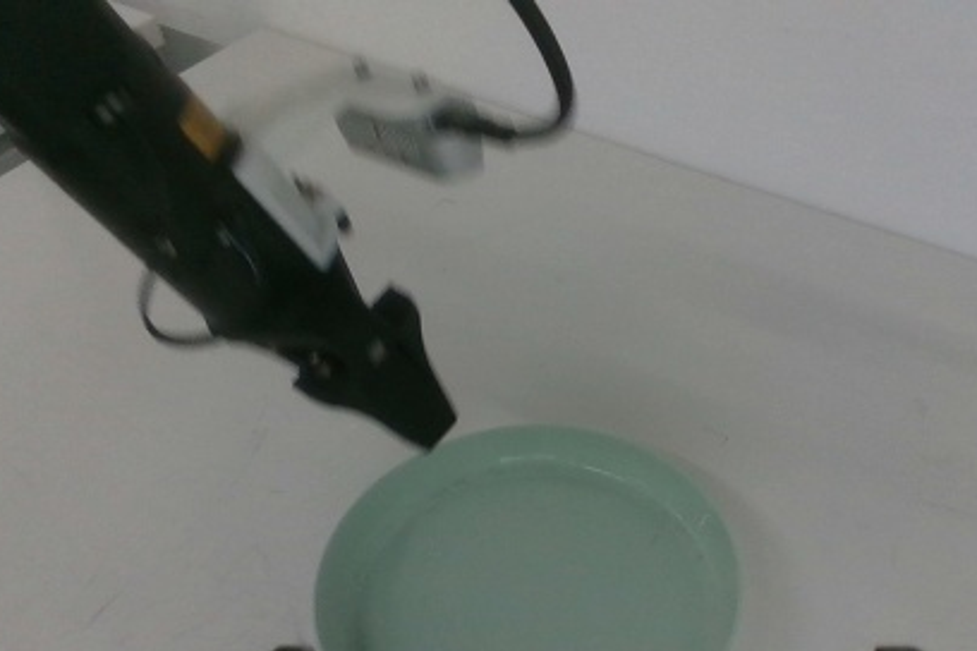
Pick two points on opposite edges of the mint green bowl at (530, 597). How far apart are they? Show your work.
Actual span ~ 18.6 cm
Opposite edges: (317, 603), (736, 603)
Span in the image = 736 - 317 = 419 px
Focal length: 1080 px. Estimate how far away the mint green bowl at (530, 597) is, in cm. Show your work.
Depth = focal length * actual span / span in the image = 1080 * 18.6 / 419 = 47.9 cm
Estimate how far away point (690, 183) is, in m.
0.715
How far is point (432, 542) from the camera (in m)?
0.519
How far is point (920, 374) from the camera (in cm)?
59.2
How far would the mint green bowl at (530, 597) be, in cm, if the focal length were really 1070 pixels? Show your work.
Depth = focal length * actual span / span in the image = 1070 * 18.6 / 419 = 47.5 cm
